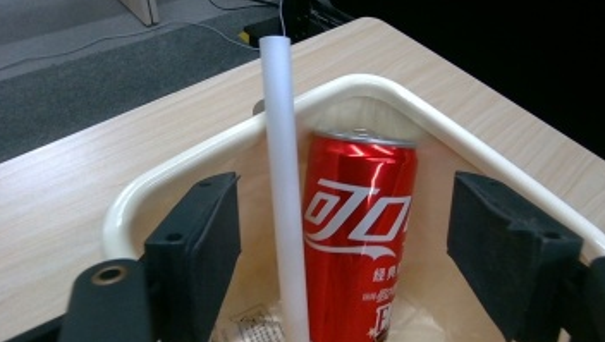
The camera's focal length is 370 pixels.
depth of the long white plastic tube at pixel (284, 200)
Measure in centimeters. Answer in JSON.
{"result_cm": 15.8}

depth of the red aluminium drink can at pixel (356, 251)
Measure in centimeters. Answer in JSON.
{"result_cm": 17.4}

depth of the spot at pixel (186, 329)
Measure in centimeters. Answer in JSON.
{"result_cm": 7.4}

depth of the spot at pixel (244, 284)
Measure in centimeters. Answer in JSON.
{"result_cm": 25.1}

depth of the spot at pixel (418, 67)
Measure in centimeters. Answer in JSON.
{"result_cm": 46.4}

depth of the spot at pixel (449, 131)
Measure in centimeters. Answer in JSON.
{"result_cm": 18.0}

